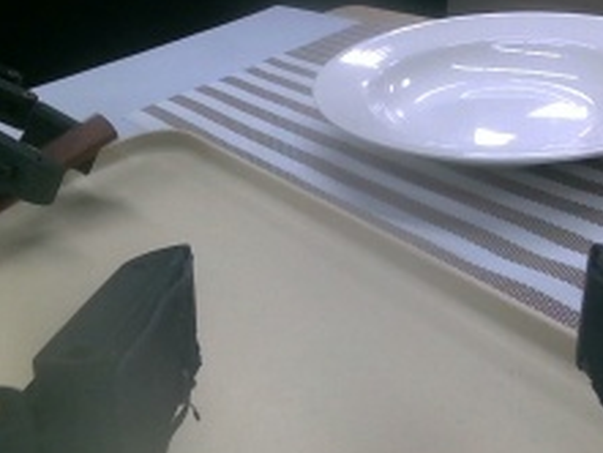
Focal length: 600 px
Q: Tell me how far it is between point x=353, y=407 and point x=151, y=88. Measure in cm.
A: My estimate is 35.8 cm.
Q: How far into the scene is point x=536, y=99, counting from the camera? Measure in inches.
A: Estimated at 13.9 in.
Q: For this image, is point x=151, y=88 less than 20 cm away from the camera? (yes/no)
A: No
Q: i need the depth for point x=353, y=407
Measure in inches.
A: Looks like 7.5 in.
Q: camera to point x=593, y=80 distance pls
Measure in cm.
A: 34.4 cm.
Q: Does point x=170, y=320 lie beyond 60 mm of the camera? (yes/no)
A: Yes
